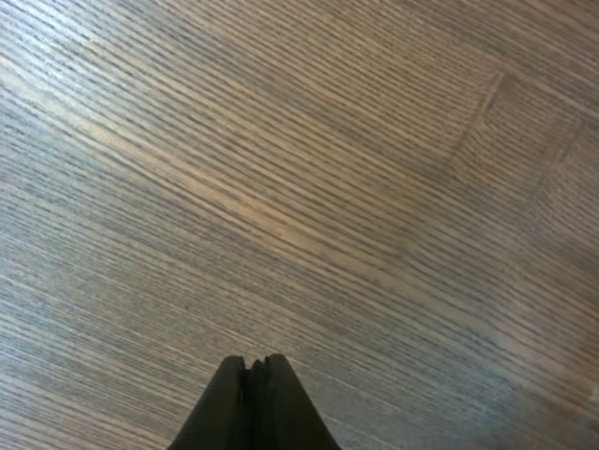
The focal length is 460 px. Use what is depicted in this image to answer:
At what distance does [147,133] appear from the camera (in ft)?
0.528

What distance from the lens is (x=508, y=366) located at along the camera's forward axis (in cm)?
19.4

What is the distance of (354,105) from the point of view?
172mm

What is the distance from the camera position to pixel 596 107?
7.36 inches

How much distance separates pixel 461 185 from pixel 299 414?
5.36 inches

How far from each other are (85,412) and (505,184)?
18.4 centimetres

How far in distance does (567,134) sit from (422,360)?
105 mm

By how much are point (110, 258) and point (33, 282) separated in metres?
0.030

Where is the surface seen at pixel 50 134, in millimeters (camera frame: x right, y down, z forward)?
(-90, -32, 155)

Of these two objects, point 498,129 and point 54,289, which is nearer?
point 54,289

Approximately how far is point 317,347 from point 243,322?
1.22 inches

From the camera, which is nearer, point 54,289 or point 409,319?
point 54,289

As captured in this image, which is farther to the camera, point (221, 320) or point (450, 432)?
point (450, 432)

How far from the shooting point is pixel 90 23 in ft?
0.505

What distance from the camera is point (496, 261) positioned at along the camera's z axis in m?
0.188

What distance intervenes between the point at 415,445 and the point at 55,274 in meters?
0.157

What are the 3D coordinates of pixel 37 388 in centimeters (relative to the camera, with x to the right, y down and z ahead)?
(-9.9, 6.2, 16.4)

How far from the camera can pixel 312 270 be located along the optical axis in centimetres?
17.6

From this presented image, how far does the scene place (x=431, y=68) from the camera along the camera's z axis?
175 millimetres

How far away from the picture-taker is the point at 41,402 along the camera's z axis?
0.165 m

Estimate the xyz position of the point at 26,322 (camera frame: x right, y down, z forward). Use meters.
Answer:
(-0.102, 0.036, 0.161)
